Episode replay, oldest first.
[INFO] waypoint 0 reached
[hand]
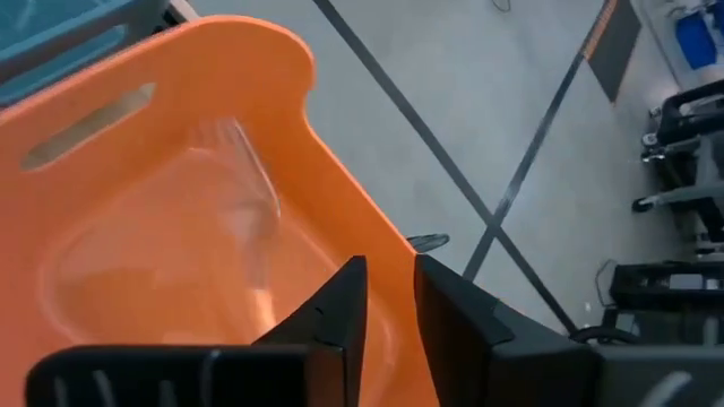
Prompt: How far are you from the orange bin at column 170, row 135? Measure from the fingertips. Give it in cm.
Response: 17.0

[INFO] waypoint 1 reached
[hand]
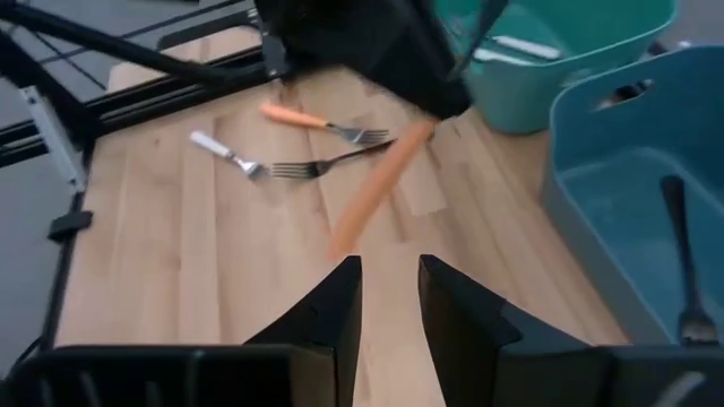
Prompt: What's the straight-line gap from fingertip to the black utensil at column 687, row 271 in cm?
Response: 36.3

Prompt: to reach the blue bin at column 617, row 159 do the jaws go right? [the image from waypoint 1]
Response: Yes

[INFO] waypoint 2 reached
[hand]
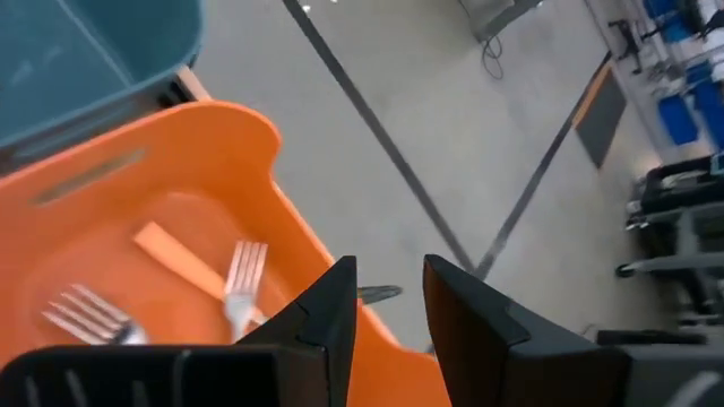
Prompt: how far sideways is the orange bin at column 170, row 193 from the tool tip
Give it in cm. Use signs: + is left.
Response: 15.6

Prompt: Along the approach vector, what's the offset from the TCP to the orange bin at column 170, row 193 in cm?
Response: 16.9

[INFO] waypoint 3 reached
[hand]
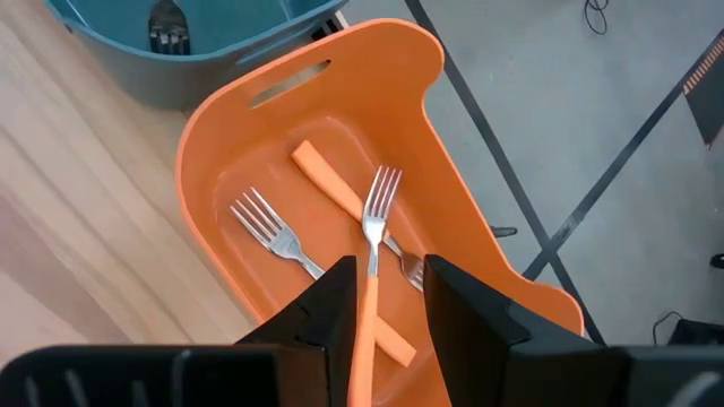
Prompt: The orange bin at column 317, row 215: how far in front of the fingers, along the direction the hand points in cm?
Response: 18.5

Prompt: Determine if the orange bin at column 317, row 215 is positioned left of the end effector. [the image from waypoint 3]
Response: Yes

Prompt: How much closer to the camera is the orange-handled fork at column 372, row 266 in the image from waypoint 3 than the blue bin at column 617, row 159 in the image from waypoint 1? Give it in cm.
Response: 8.7

